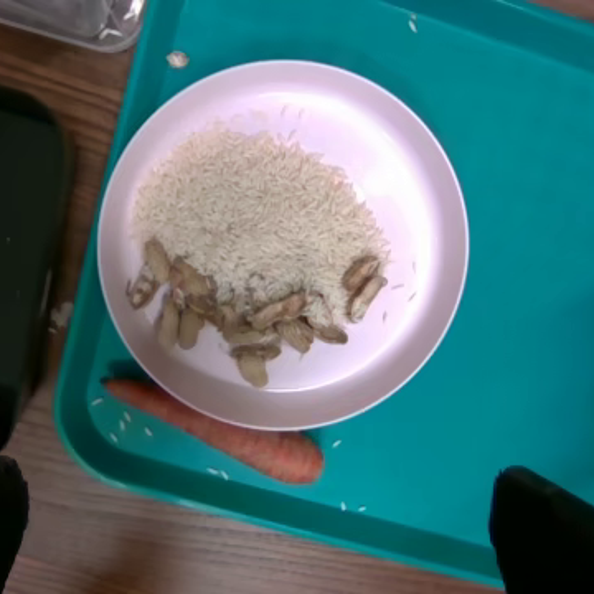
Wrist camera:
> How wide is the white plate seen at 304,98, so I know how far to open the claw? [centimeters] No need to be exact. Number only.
19
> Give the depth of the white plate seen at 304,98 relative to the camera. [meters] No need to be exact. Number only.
0.27
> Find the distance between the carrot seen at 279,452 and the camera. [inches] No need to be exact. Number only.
11
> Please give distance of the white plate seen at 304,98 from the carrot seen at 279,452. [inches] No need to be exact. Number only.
7
